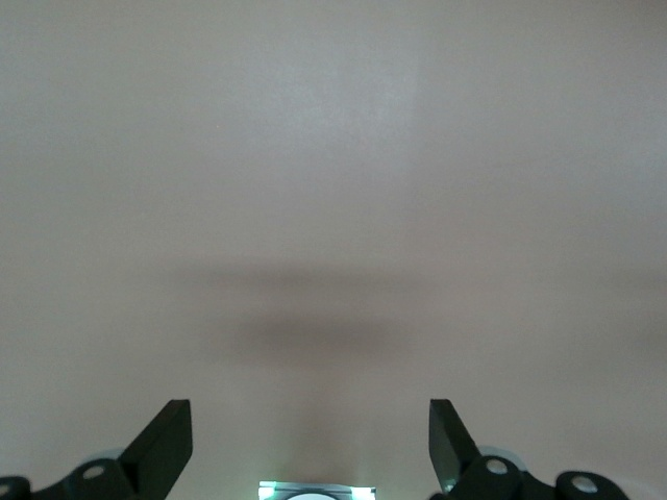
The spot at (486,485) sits 97 mm from the camera.
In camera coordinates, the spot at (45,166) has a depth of 557 mm.
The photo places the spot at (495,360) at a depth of 637 mm.
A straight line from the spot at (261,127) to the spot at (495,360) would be 502 mm long.
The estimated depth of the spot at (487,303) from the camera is 618 mm.
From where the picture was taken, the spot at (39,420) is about 630 mm away.
